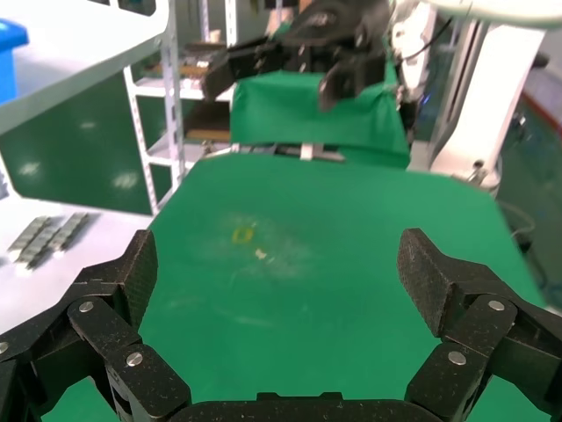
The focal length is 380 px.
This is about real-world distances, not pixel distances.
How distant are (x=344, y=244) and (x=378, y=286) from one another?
0.09 metres

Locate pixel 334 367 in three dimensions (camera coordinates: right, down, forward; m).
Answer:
(0.060, 0.179, 0.438)

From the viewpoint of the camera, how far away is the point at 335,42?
330 millimetres

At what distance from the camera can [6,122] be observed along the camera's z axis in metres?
0.31

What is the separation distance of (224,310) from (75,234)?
466mm

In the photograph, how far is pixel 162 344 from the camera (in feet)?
1.46

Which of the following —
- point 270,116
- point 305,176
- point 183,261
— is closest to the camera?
point 183,261

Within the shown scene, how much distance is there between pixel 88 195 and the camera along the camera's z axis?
220.7cm

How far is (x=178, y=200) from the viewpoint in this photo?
26.62 inches

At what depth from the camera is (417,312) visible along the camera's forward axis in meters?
0.51

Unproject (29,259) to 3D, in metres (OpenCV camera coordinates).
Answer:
(-0.483, 0.094, 0.691)

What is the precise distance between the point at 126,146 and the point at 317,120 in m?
1.82

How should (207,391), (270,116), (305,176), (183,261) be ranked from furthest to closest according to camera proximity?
1. (270,116)
2. (305,176)
3. (183,261)
4. (207,391)

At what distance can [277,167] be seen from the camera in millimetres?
793

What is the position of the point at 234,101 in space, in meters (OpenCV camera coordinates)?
(-0.171, -0.392, 1.363)

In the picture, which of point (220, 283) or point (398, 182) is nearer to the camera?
point (220, 283)

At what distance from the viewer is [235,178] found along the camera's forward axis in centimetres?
74.9

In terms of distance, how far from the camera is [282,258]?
0.58 metres

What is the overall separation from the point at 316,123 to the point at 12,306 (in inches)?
43.46

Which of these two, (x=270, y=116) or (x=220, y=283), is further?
(x=270, y=116)

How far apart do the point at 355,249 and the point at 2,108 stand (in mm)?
486

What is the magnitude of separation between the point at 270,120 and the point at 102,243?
2.704ft

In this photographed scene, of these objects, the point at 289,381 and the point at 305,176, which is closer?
the point at 289,381
